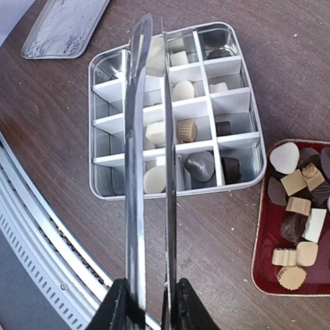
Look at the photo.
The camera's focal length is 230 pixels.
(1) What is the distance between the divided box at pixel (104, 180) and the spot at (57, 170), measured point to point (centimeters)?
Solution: 10.8 cm
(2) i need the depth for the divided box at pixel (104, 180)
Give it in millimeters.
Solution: 270 mm
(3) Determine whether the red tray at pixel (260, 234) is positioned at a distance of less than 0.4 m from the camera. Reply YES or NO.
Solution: YES
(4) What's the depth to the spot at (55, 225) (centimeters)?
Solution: 32.1 cm
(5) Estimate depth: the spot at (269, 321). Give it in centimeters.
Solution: 21.9 cm
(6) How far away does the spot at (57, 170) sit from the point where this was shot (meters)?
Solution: 0.328 m
